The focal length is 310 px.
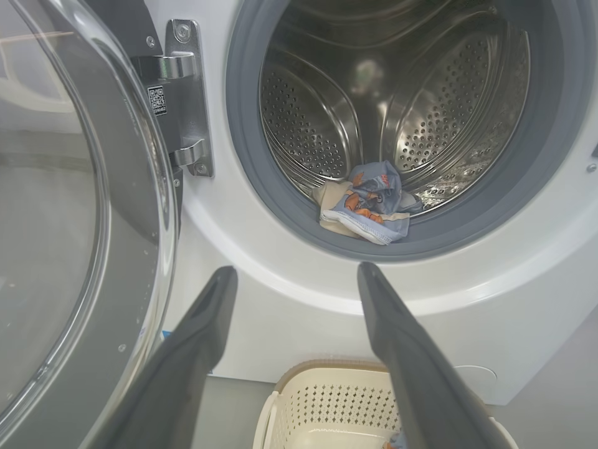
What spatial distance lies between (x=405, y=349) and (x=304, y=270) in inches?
14.06

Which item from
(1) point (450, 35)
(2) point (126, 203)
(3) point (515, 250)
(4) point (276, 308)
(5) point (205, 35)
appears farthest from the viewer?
(1) point (450, 35)

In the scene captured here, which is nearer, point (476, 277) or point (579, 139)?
point (579, 139)

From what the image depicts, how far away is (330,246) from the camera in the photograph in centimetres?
40.3

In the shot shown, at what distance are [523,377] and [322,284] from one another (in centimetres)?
38.1

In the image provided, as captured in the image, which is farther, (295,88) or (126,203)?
(295,88)

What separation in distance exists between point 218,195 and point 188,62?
14.4 centimetres

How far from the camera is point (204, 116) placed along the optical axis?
31.5 centimetres

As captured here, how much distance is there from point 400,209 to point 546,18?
24.1 centimetres

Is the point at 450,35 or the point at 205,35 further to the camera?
the point at 450,35

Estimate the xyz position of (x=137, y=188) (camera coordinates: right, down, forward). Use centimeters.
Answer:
(-9.3, -2.1, 17.9)

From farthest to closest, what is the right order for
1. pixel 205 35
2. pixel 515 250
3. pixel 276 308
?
pixel 276 308
pixel 515 250
pixel 205 35

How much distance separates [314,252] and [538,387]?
0.561 m

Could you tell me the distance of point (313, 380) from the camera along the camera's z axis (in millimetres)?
476

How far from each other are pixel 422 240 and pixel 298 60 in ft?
1.421

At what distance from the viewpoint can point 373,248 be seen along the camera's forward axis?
0.393 metres

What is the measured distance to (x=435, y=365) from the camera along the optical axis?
0.063m

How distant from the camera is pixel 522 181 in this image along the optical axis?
1.044 ft

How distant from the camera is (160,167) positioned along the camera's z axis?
160 millimetres

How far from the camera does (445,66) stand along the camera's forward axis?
0.593m

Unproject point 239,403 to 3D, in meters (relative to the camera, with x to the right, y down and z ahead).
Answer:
(-0.106, 0.316, 0.528)

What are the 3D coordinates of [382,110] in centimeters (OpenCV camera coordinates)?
(17.1, -23.4, 63.5)

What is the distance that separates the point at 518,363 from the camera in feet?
1.495
